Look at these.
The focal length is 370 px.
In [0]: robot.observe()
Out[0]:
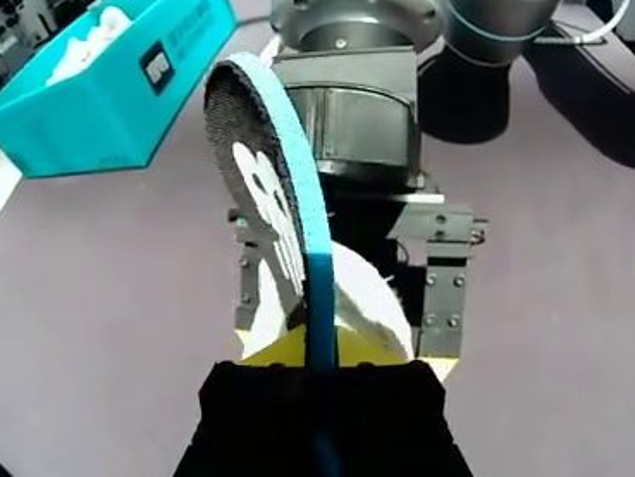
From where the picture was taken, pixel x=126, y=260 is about 12.4 inches away.
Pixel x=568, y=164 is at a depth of 10.4 inches.
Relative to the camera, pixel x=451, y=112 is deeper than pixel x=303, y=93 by 7.5 inches.
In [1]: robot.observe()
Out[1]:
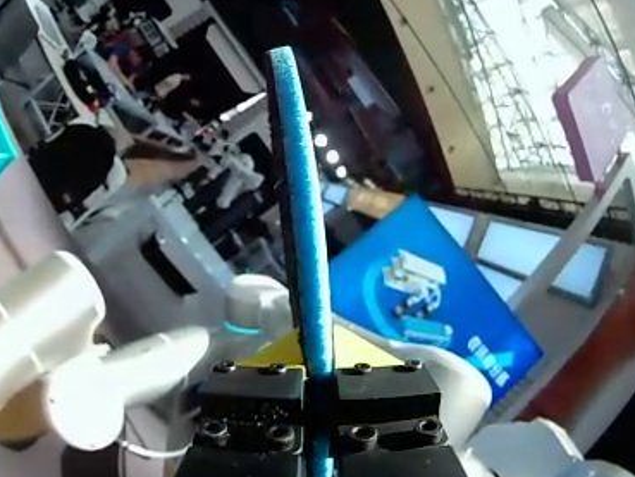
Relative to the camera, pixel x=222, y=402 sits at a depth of 3.1 inches.
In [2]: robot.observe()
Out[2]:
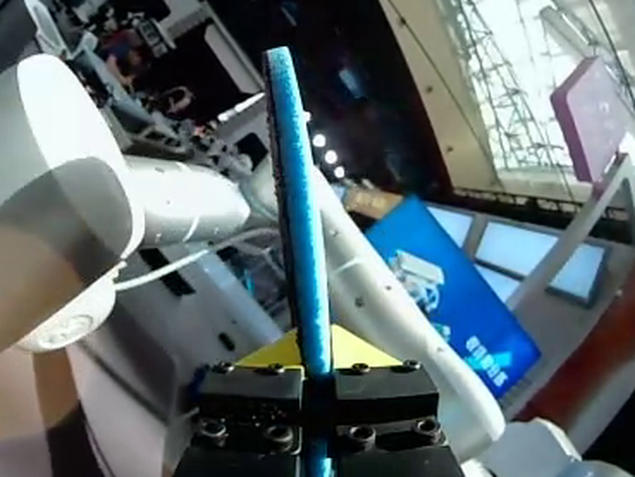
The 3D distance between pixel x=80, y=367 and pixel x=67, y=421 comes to 5.9 inches.
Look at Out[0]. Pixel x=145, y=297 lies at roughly 11.4 inches from the camera.
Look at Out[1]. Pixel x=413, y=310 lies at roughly 60.8 inches from the camera.
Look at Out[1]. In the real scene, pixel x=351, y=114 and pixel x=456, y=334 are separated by 171.6 inches, point to point.
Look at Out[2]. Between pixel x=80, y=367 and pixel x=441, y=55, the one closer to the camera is pixel x=80, y=367.
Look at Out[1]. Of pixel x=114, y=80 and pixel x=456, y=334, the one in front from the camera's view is pixel x=456, y=334.
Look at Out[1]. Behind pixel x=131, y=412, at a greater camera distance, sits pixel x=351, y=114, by 180.5 inches.
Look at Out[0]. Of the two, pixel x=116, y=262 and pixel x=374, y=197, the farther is pixel x=116, y=262.
